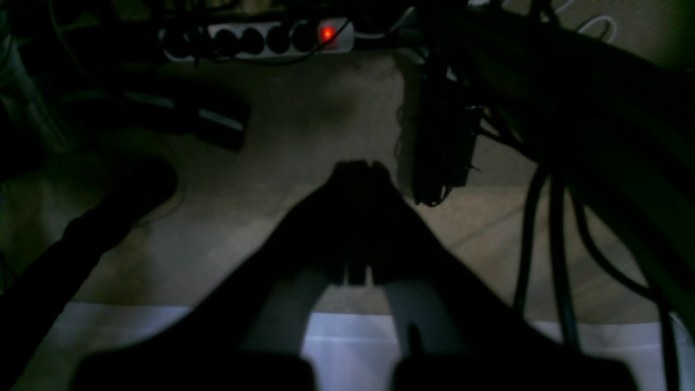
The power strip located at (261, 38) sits 18 in from the camera.
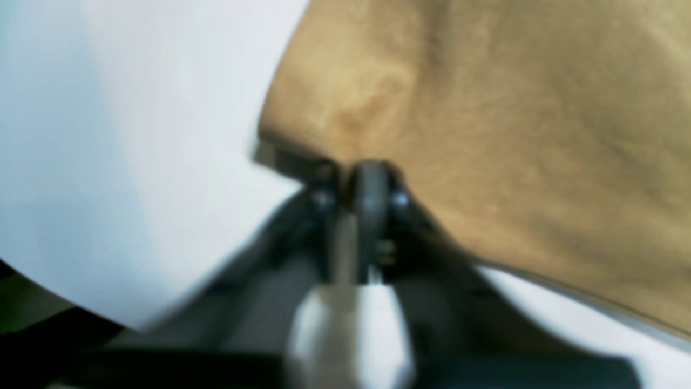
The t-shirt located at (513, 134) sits 5 in from the camera.
